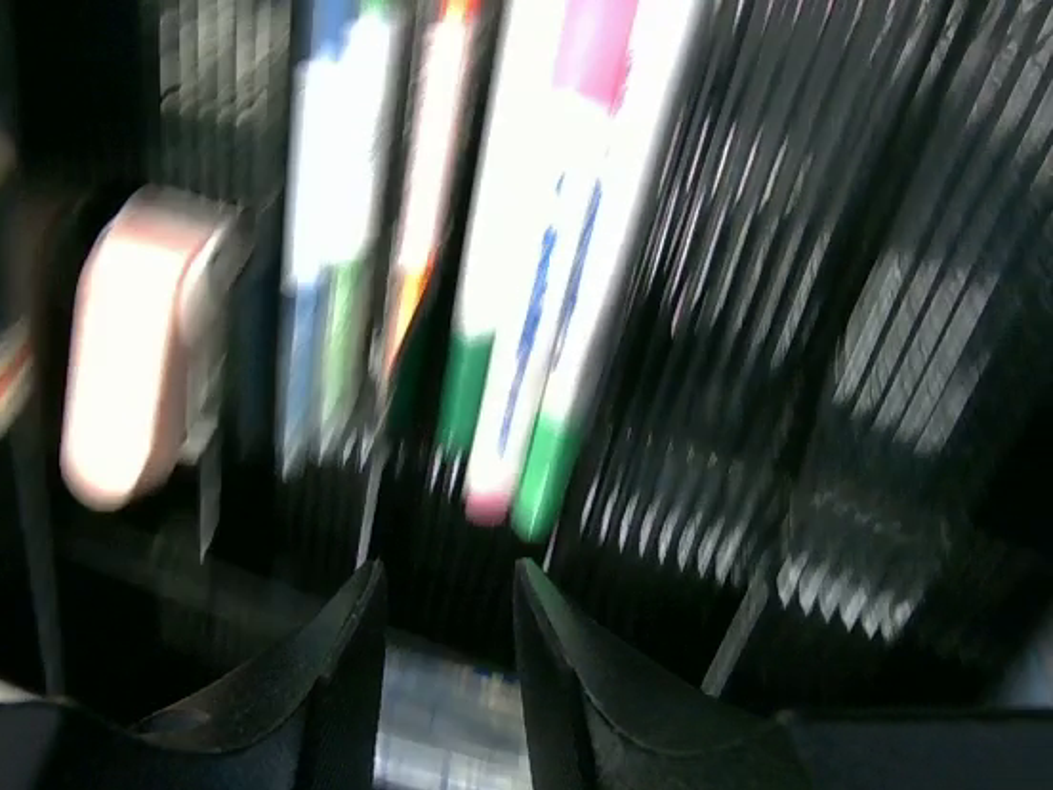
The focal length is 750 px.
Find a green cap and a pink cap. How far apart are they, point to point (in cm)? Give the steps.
Green cap: pixel (554, 439), depth ≈ 18.2 cm
Pink cap: pixel (598, 29), depth ≈ 14.6 cm
Difference in the image plane ≈ 7.9 cm
Depth difference = 18.2 − 14.6 = 3.6 cm
Total distance = √(difference in the image plane² + depth difference²) = √(7.9² + 3.6²) = 8.7 cm
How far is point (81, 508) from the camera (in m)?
0.20
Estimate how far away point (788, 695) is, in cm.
19.2
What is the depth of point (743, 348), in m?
0.17
